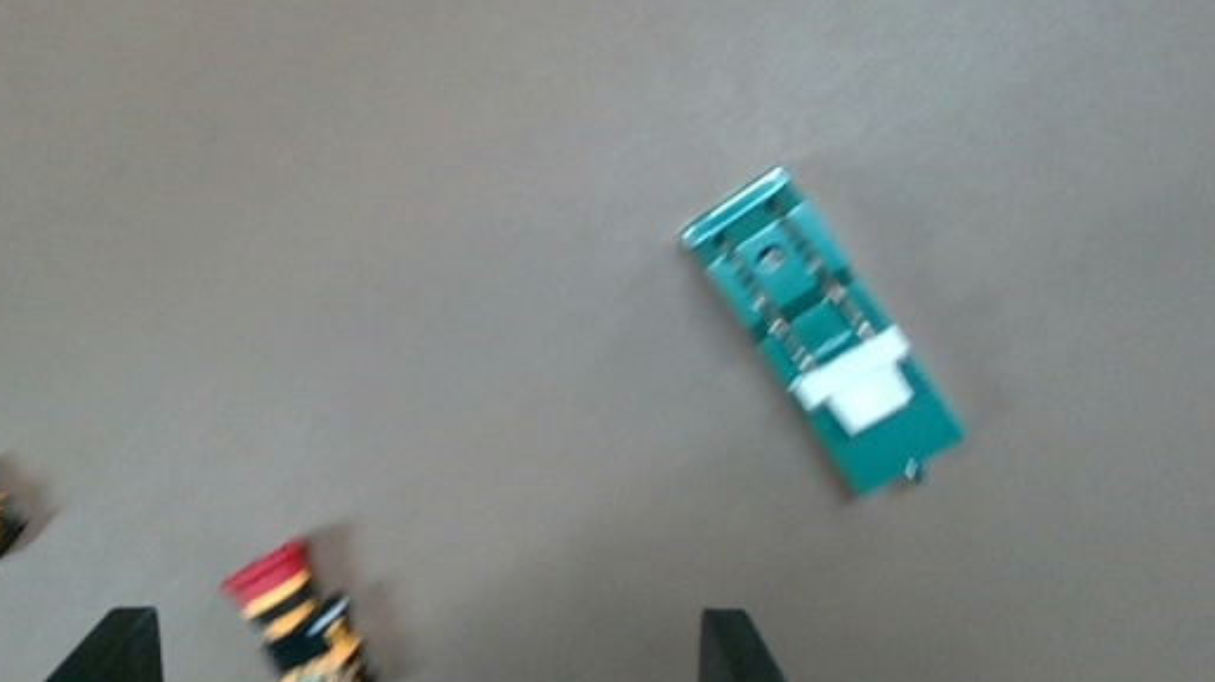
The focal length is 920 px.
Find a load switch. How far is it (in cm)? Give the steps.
Pixel: (824, 331)
Edge pixels: (729, 197), (921, 475)
Apparent size = sqrt((921 - 729)^2 + (475 - 197)^2) = 338 px
Real size: about 12.2 cm
Distance = focal length * real size / apparent size = 920 * 12.2 / 338 = 33.2 cm
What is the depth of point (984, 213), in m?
0.344
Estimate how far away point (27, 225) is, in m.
0.460
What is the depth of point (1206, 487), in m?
0.327
